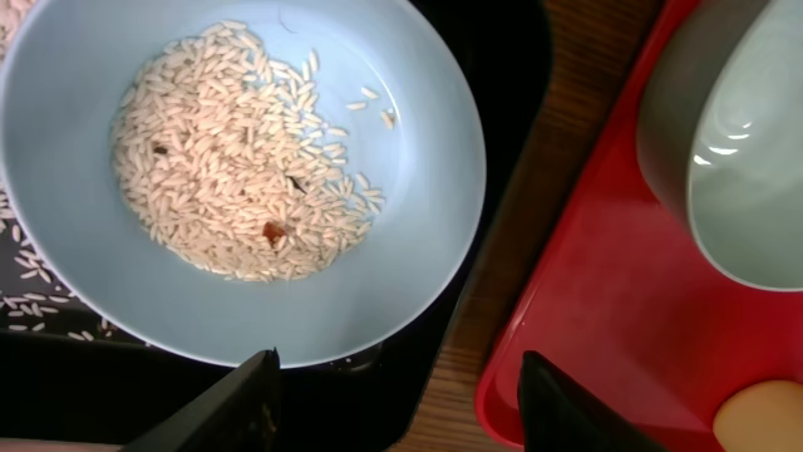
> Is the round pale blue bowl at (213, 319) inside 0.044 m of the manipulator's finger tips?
No
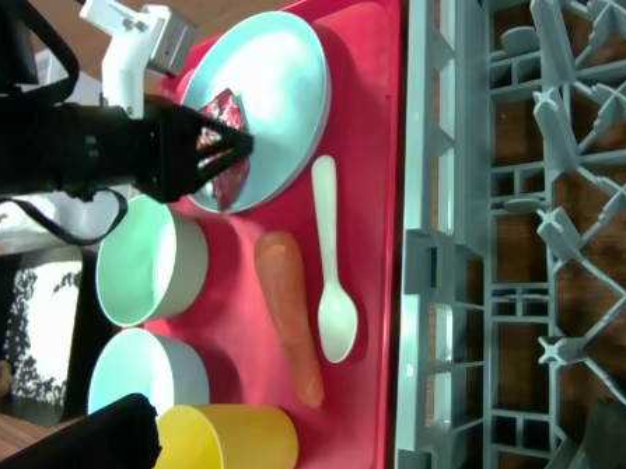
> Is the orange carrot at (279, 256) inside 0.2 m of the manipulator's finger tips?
No
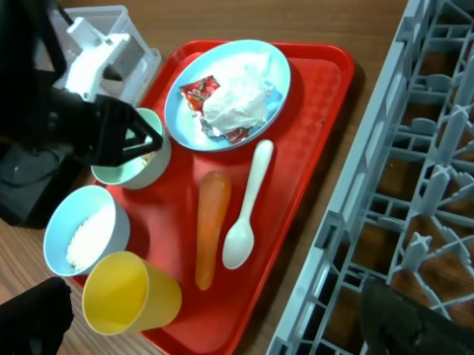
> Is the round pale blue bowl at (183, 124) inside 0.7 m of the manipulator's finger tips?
Yes
